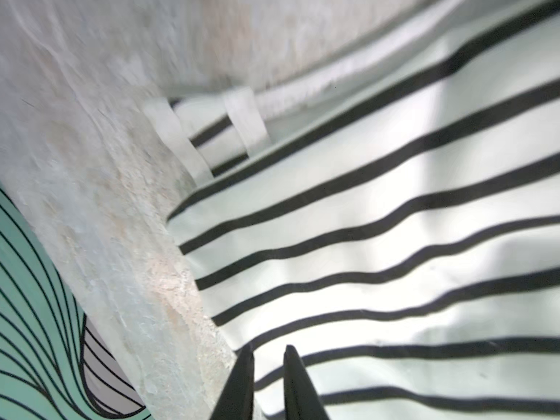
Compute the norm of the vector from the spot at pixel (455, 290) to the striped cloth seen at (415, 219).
3.2 centimetres

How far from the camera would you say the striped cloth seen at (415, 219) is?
9.4 centimetres

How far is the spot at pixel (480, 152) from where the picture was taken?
8.2 centimetres

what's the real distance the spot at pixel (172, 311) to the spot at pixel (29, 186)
13.4 centimetres

